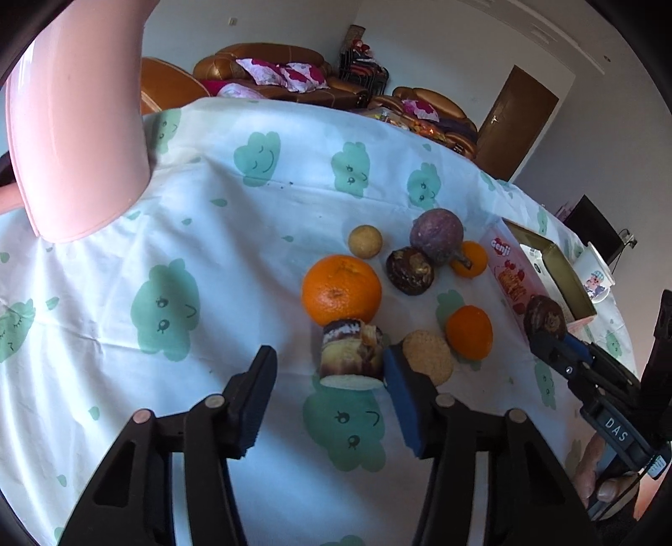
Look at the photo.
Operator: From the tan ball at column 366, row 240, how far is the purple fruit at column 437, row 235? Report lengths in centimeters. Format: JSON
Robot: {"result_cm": 5.9}
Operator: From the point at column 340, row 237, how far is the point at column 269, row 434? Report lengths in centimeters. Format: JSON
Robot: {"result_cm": 15.5}
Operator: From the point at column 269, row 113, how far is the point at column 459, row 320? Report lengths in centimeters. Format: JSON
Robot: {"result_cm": 25.8}
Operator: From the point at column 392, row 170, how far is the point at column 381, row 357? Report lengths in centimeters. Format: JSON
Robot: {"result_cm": 22.1}
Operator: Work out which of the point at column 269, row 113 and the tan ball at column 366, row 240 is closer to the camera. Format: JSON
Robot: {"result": "tan ball at column 366, row 240"}
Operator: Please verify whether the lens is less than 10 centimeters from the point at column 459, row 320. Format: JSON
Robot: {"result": false}
